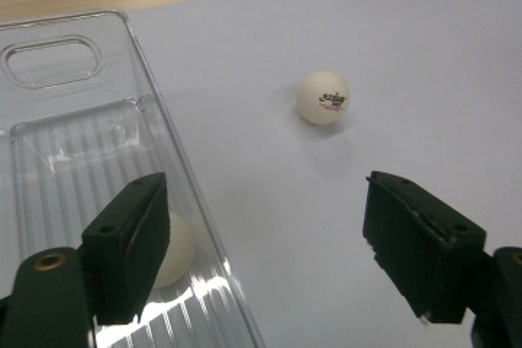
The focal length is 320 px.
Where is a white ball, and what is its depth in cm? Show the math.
Location: (322, 97)
Endpoints: (311, 120), (335, 72)
Size in the image = sqrt((335 - 311)^2 + (120 - 72)^2) = 54 px
Real size: about 3.8 cm
Distance from the camera = focal length * real size / size in the image = 320 * 3.8 / 54 = 22.5 cm
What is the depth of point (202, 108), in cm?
25.0
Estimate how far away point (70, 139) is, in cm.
22.2
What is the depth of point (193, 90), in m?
0.259
